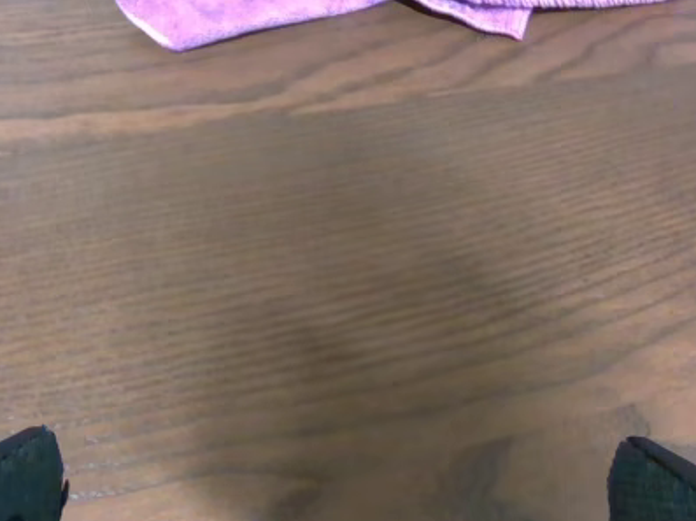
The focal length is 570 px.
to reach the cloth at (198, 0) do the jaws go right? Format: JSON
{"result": false}
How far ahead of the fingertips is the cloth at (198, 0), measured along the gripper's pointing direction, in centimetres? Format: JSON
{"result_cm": 25.5}
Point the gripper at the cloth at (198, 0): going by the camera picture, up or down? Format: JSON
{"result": "up"}
